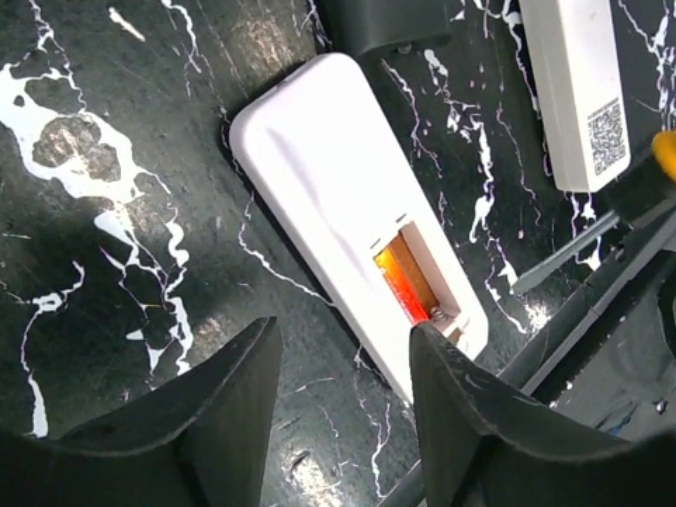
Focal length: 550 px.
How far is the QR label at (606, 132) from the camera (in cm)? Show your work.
True size ≈ 2.7 cm
Opposite edges: (603, 107), (610, 166)
Size in pixels = sqrt((610 - 603)^2 + (166 - 107)^2) = 59 px
Depth = focal length * true size / size in pixels = 550 * 2.7 / 59 = 25.2 cm
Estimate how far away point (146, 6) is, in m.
0.149
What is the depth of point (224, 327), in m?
0.177
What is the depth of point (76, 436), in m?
0.071
